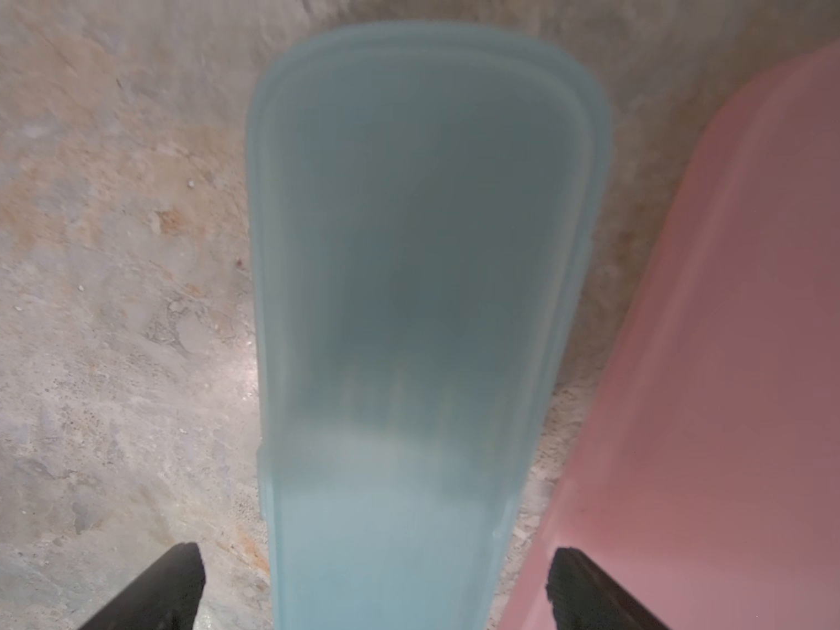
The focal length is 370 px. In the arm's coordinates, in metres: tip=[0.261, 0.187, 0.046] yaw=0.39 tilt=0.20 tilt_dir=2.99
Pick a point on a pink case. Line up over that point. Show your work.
Pink case: pixel (737, 492)
Spot straight below the gripper: (394, 473)
Offset right in the image ≈ 0.096 m
Offset up in the image ≈ 0.010 m (measured in the arm's xy plane; from this camera angle, the point appears below the landing spot)
Image right, in the arm's axes = (cos(yaw), sin(yaw)) = (cos(0.39), sin(0.39)) = (0.925, 0.380)
Image up, in the arm's axes = (-sin(yaw), cos(yaw)) = (-0.380, 0.925)
Move = offset right × image right + offset up × image up = 0.096 × (0.925, 0.380) + 0.010 × (-0.380, 0.925) = (0.085, 0.046) m
Target = tip + move = (0.261, 0.187) + (0.085, 0.046) = (0.346, 0.233) m
Length of the move = √(0.085² + 0.046²) = 0.097 m
Lined up to begin with (within 0.02 m)? 0.097 ≥ 0.02, so no
